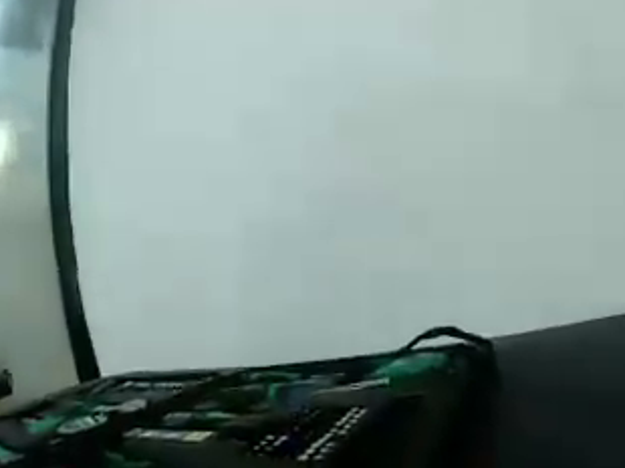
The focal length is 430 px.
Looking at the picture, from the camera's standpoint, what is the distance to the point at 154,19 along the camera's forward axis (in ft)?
2.899

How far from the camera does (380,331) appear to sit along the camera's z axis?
0.602 m

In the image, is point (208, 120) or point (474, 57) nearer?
point (474, 57)

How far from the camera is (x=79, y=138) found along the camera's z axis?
40.51 inches

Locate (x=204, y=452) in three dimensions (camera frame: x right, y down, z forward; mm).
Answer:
(-67, 125, 222)

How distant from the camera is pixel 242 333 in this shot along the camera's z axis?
735 millimetres

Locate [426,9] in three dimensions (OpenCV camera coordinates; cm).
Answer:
(15.6, -34.4, 56.1)

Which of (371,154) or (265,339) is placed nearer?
(371,154)

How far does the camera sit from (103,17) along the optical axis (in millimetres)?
1014

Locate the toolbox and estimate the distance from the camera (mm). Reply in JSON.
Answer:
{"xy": [226, 424], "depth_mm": 274}

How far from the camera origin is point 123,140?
91.5 centimetres

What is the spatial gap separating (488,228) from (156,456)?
1.524ft

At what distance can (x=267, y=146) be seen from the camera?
2.307 ft

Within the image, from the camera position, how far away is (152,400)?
1.306ft

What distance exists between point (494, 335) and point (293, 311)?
1.042 feet

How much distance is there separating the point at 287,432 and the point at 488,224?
0.402 m

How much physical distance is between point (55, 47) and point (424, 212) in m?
1.240

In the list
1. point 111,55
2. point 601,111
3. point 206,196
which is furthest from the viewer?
point 111,55
